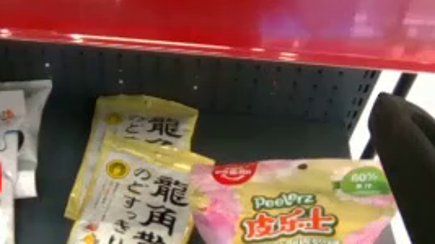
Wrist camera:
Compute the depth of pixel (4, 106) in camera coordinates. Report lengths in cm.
62.2
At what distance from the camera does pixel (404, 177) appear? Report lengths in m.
0.117
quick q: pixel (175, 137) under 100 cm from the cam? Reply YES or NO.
YES
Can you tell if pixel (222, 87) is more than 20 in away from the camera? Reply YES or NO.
YES
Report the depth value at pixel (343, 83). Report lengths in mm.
710
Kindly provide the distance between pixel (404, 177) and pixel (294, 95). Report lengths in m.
0.613
